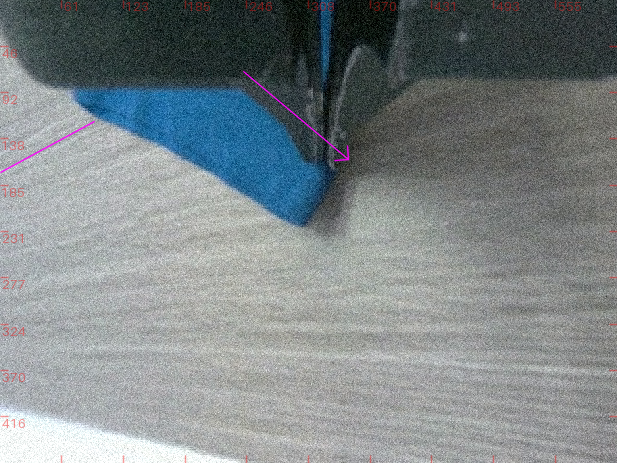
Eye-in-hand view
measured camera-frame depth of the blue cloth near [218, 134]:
181 mm
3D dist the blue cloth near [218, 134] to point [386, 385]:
111 mm
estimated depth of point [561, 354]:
119 mm
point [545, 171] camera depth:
120 mm
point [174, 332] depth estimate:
199 mm
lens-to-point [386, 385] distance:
146 mm
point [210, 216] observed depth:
187 mm
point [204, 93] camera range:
186 mm
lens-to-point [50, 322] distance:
254 mm
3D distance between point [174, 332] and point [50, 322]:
101 mm
